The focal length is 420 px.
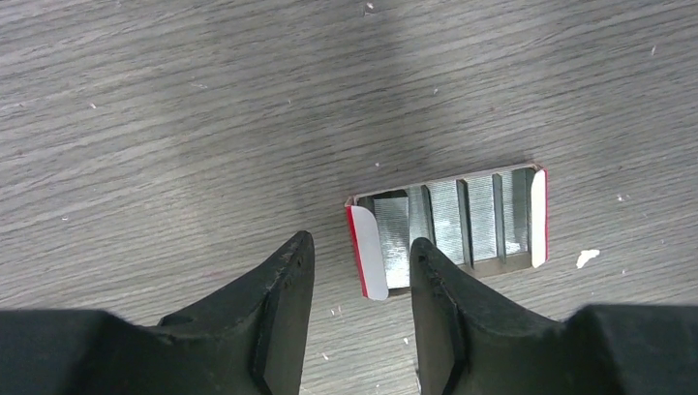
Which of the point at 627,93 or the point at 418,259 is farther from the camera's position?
the point at 627,93

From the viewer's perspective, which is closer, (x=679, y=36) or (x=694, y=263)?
(x=679, y=36)

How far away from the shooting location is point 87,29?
13.1 centimetres

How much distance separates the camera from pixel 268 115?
143mm

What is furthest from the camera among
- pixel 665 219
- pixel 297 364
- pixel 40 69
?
pixel 665 219

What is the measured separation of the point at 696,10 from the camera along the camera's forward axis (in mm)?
139

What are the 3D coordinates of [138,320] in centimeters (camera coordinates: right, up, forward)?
(-8.2, -4.8, 16.6)

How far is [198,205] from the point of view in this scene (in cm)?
15.2

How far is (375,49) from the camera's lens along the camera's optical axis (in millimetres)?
138

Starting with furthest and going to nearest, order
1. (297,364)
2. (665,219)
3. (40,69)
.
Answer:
(665,219)
(40,69)
(297,364)

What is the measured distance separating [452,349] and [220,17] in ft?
0.387

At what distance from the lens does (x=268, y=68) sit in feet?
0.452

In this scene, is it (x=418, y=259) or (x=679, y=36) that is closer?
(x=418, y=259)

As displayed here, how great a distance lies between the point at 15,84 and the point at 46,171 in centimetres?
2.9

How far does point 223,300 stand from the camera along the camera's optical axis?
0.087m

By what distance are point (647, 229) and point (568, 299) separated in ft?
0.140

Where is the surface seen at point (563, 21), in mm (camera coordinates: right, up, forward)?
(73, 60, 138)

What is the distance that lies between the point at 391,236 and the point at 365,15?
0.250ft

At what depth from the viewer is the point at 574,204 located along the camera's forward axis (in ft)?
0.526

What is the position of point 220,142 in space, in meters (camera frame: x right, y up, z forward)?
(-0.044, 0.019, 0.145)

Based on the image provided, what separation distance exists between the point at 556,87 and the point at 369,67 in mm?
67

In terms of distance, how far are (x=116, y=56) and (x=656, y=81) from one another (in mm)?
186

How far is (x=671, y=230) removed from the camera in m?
0.167
